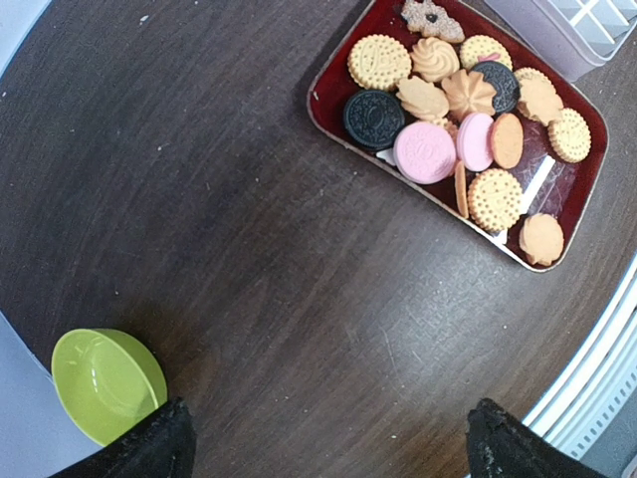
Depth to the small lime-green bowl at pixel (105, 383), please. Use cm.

24.5 cm

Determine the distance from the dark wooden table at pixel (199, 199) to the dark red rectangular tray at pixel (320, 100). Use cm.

12.0 cm

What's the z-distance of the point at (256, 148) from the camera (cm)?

24.5 cm

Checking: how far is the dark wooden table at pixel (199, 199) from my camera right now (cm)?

24.8 cm

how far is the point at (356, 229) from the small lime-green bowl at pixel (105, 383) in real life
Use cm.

26.6 cm

